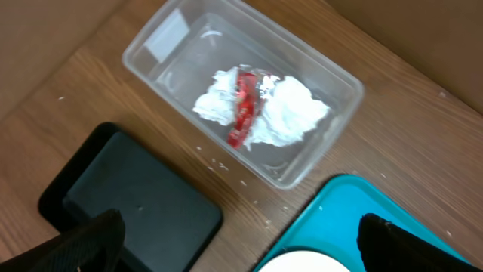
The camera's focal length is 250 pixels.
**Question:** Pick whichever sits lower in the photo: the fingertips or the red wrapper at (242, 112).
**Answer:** The fingertips

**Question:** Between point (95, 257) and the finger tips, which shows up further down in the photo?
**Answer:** Point (95, 257)

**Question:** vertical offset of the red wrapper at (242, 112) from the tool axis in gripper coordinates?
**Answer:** Down 6.6 cm

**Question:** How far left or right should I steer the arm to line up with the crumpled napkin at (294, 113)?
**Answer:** Right 8.8 cm

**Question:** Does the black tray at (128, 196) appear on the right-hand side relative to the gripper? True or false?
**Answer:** False

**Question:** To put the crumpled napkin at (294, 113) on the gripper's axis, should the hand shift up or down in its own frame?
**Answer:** Down

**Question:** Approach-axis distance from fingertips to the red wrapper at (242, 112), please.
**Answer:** Approx. 30.1 cm

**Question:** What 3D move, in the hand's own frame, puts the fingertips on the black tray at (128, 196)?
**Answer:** Left 20.0 cm, down 21.2 cm, forward 26.8 cm

